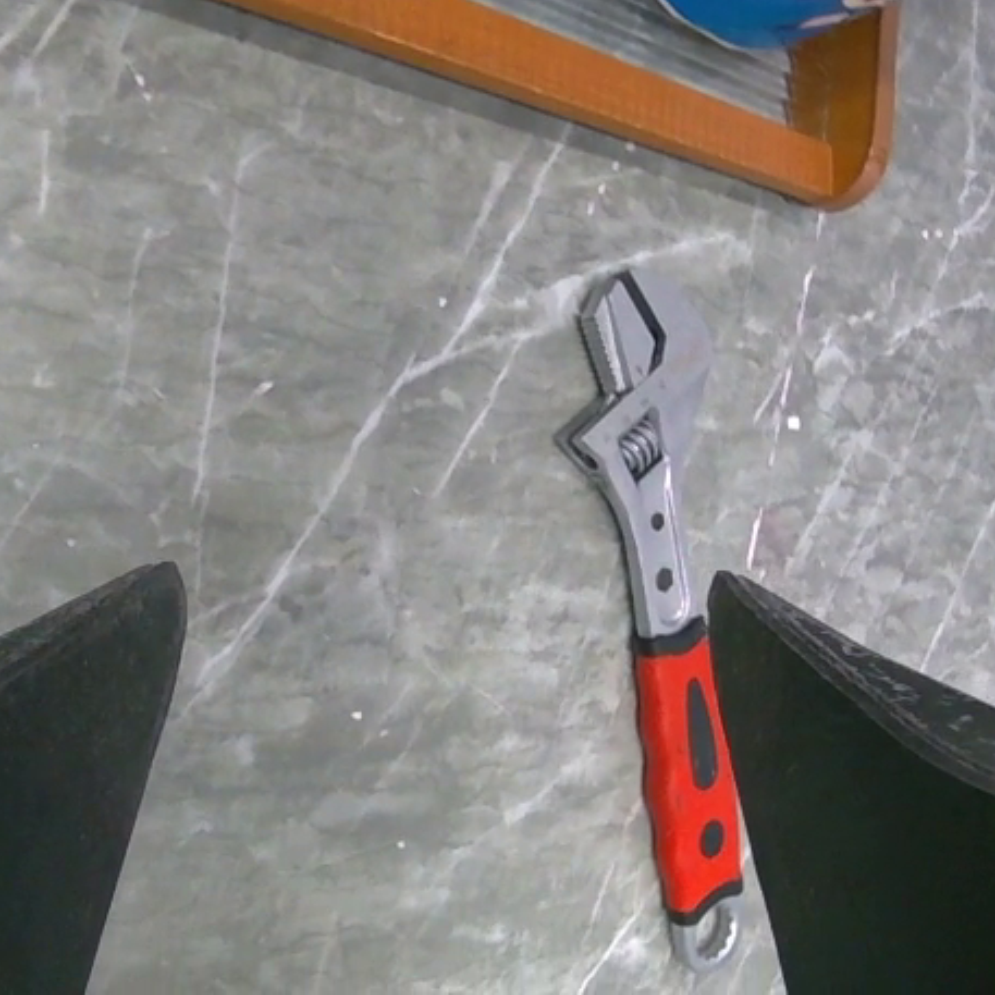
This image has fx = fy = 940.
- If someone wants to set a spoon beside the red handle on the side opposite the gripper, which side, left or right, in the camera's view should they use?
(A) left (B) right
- B
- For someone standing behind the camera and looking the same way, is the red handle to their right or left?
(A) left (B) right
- B
